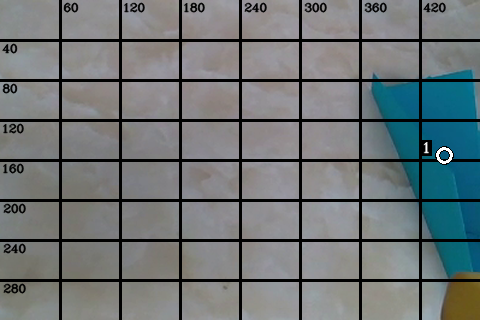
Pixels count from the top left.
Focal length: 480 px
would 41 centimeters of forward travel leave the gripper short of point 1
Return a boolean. false
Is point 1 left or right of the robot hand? right
